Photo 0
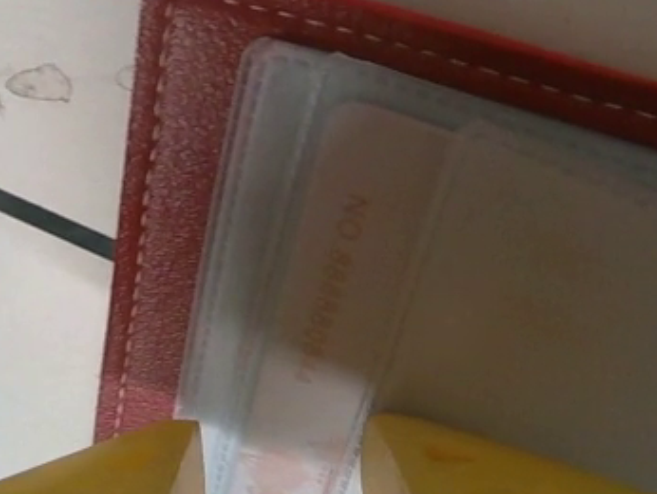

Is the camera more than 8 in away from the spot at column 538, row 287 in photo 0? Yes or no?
no
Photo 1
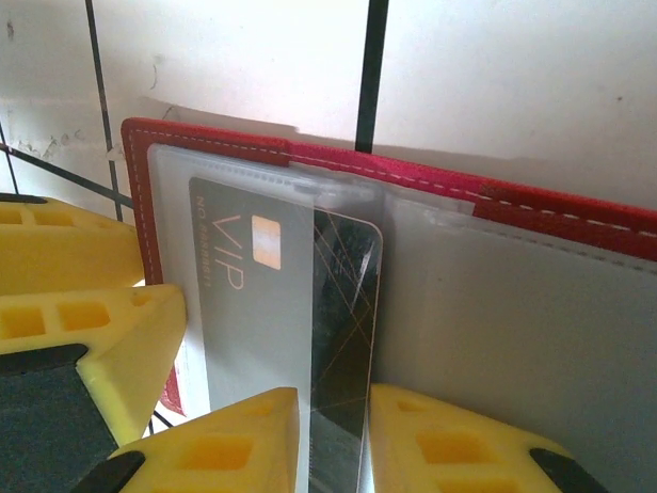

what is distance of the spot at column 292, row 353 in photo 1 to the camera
3.9 in
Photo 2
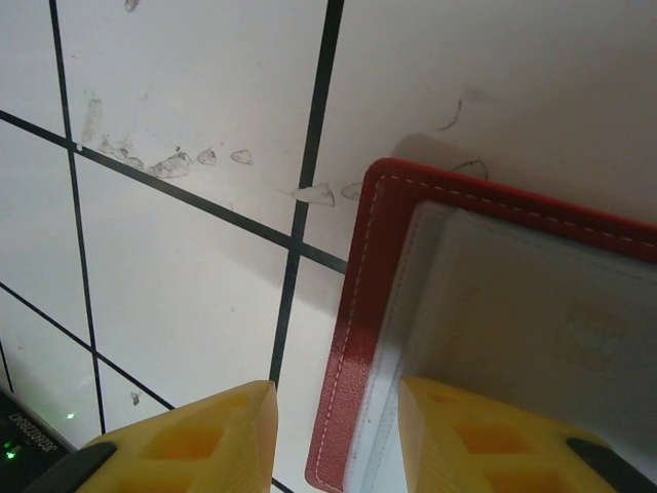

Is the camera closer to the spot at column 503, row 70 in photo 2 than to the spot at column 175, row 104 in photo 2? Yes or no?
yes
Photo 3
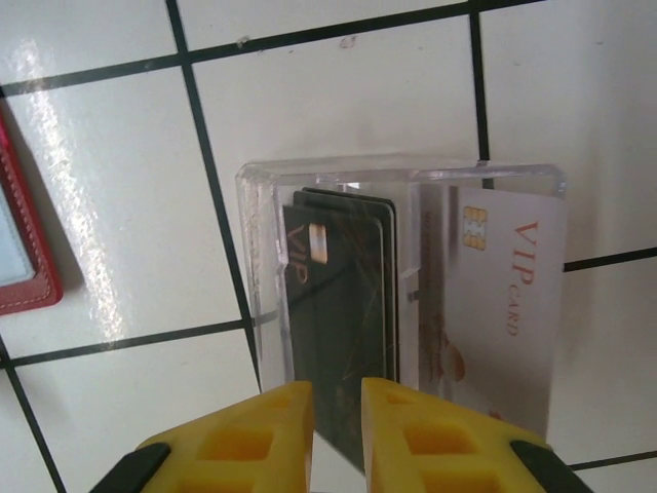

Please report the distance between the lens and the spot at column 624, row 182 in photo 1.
2.3 in
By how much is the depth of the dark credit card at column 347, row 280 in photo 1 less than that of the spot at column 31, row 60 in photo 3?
2.0 in
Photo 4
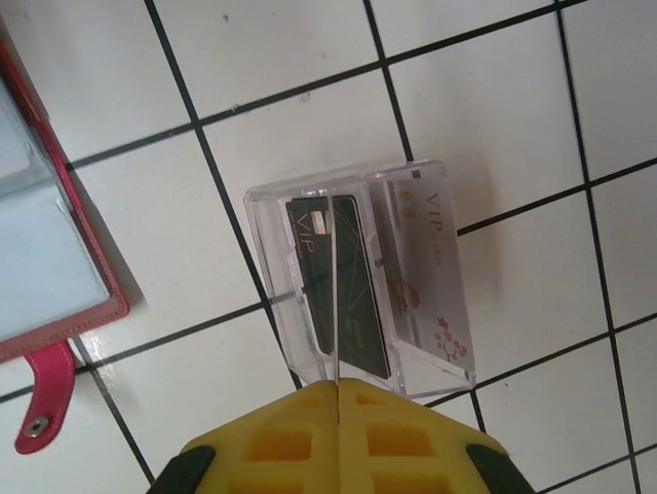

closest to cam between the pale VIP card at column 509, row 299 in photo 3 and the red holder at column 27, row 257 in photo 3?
the pale VIP card
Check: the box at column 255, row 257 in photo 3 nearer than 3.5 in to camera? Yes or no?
no
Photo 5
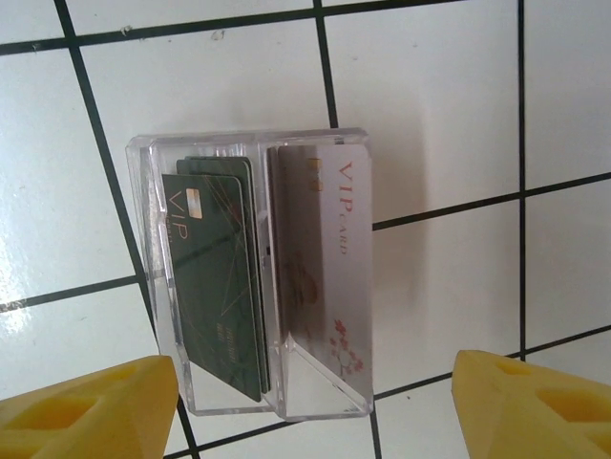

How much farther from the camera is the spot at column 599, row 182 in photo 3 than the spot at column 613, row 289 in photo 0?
3.0 in
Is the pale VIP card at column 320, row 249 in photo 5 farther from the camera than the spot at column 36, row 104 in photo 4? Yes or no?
no
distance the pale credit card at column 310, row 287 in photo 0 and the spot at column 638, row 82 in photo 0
1.6 in
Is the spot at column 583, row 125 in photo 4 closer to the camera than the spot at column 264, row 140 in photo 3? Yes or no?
no
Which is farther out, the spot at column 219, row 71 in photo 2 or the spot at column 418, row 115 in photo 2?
the spot at column 219, row 71 in photo 2
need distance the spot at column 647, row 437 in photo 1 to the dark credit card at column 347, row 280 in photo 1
2.2 in
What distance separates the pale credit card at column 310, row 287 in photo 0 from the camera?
3.4 in
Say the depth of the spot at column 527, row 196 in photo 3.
3.7 in
